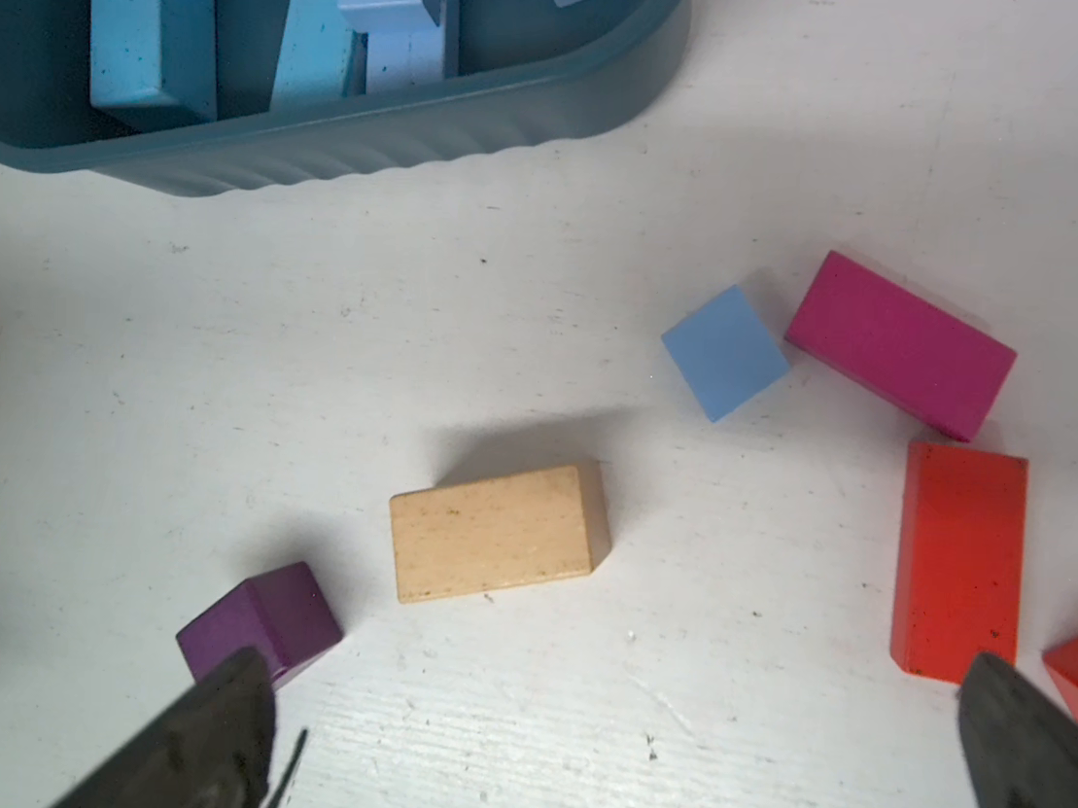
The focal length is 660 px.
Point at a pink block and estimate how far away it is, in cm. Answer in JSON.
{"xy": [888, 338], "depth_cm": 19.6}
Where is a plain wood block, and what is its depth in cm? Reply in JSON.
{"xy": [500, 533], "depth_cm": 19.1}
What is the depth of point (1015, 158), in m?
0.21
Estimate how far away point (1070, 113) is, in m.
0.21
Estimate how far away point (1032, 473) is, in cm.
19.9
